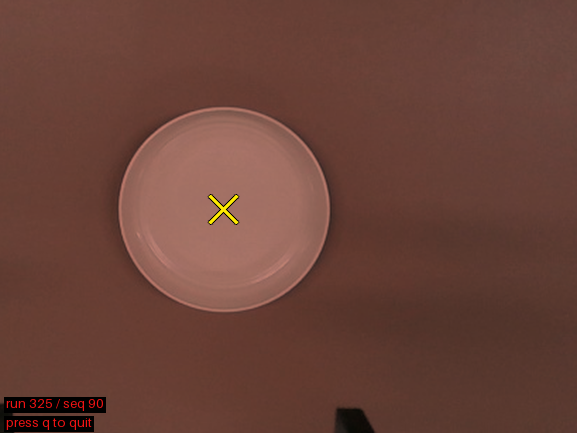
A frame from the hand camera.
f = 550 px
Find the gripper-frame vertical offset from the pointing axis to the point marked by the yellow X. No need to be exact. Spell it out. Twenty-eight millimetres up
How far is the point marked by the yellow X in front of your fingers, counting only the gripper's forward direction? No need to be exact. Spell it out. Three hundred seventy-six millimetres
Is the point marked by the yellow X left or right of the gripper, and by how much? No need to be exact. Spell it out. Twenty-two millimetres to the right
